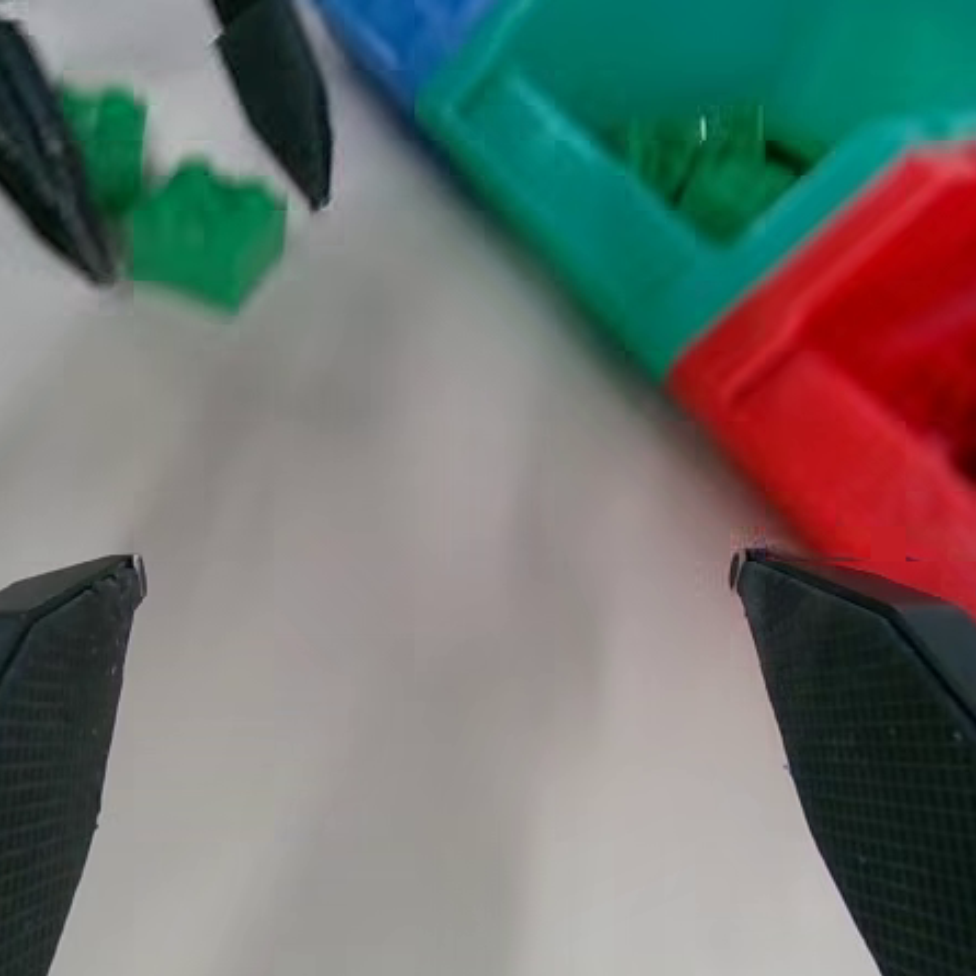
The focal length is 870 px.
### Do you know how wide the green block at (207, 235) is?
around 3.8cm

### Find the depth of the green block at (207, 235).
around 21.3cm

